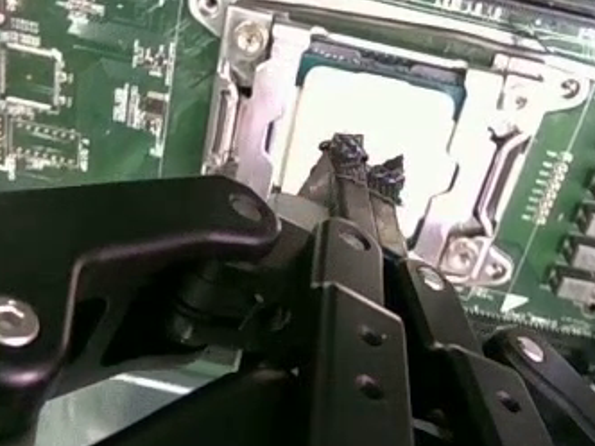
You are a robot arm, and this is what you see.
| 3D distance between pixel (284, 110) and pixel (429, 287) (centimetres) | 7.8 |
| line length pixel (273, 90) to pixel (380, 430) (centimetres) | 12.1 |
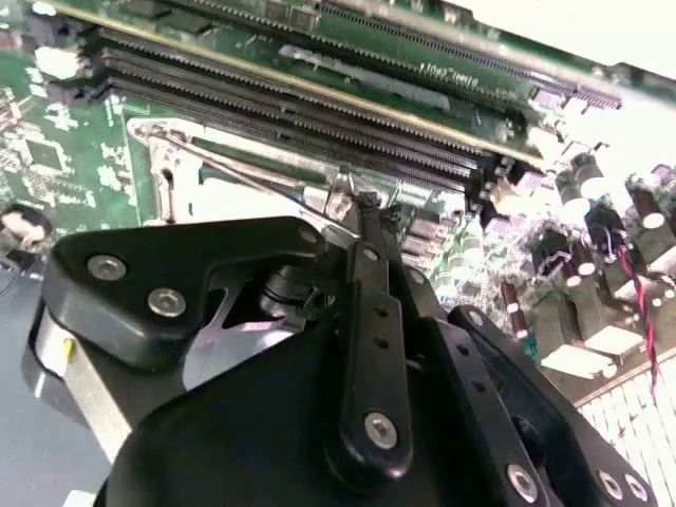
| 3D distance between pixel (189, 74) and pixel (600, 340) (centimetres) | 18.0 |
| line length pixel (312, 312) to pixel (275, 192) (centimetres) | 6.8 |
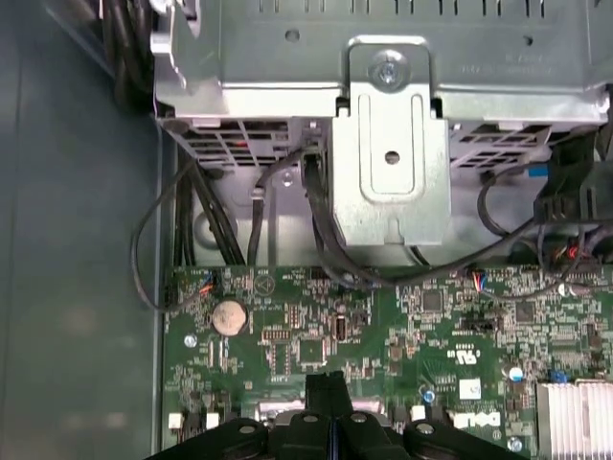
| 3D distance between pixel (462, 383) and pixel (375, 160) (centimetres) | 15.7 |
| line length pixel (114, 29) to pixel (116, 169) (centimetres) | 6.1 |
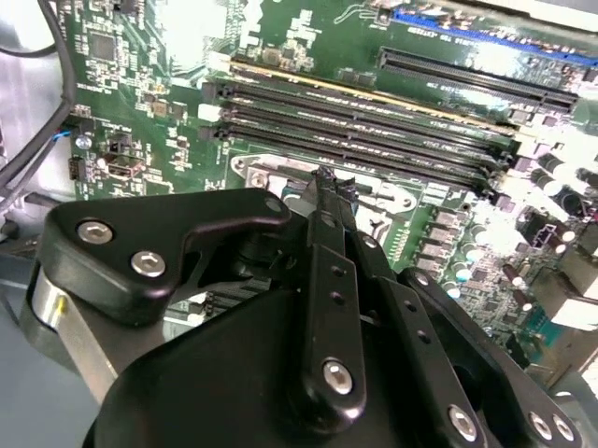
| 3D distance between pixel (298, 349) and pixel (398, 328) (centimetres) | 2.8 |
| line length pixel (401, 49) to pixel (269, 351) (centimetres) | 15.1 |
